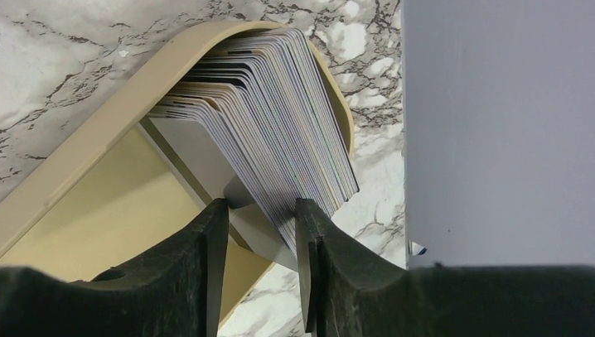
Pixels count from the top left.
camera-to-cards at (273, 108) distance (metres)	0.13
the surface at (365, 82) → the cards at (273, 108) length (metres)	0.12
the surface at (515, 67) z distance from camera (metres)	0.24
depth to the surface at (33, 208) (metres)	0.11
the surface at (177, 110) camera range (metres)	0.12
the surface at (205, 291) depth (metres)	0.09
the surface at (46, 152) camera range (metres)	0.14
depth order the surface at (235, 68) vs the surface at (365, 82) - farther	surface at (365, 82)
